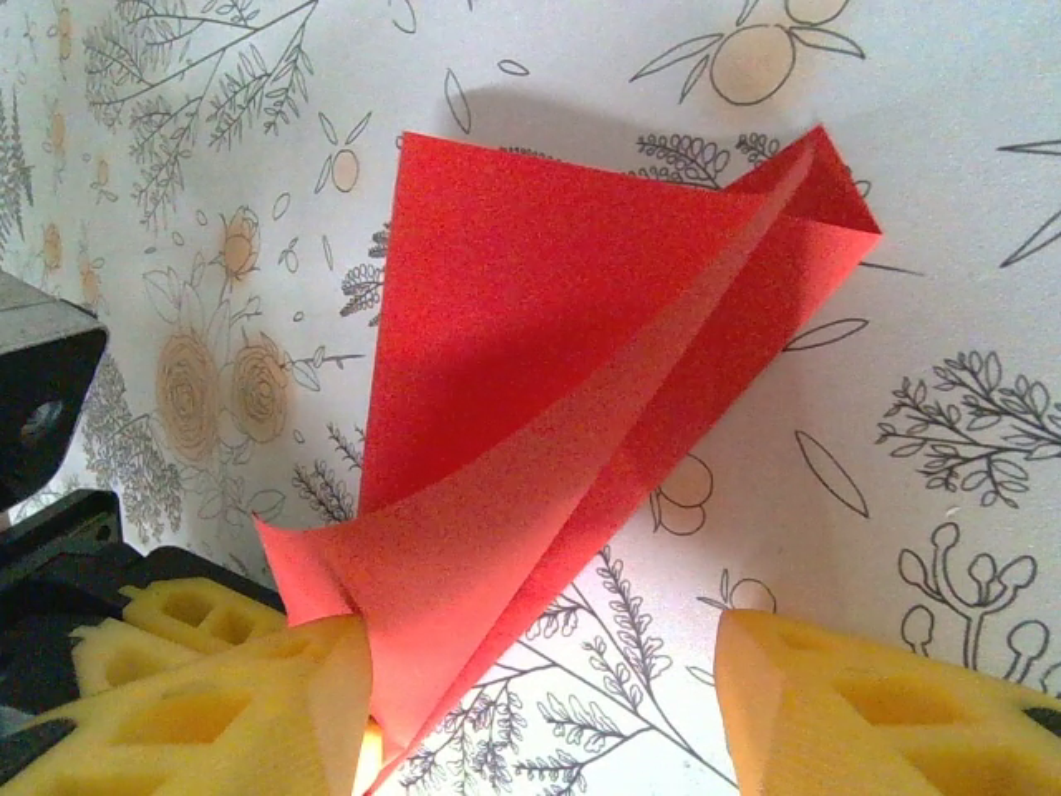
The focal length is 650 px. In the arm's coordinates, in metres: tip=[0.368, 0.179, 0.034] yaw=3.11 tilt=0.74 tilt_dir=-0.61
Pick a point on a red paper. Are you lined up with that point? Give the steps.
Red paper: at (581, 315)
Going straight down, the gripper lands at: (618, 599)
Error right in the picture ≈ -0.004 m
Error up in the picture ≈ 0.048 m
Picture right, in the arm's axes = (cos(yaw), sin(yaw)) = (cos(3.11), sin(3.11)) = (-1.000, 0.032)
Picture up, in the arm's axes = (-sin(yaw), cos(yaw)) = (-0.032, -1.000)
Move = error right * picture right + error up * picture up = -0.004 * (-1.000, 0.032) + 0.048 * (-0.032, -1.000) = (0.002, -0.048) m
Target = tip + move = (0.368, 0.179) + (0.002, -0.048) = (0.370, 0.131) m
Length of the move = sqrt(0.002^2 + (-0.048)^2) = 0.048 m
Lined up (within 0.02 m)? 0.048 >= 0.02, so no
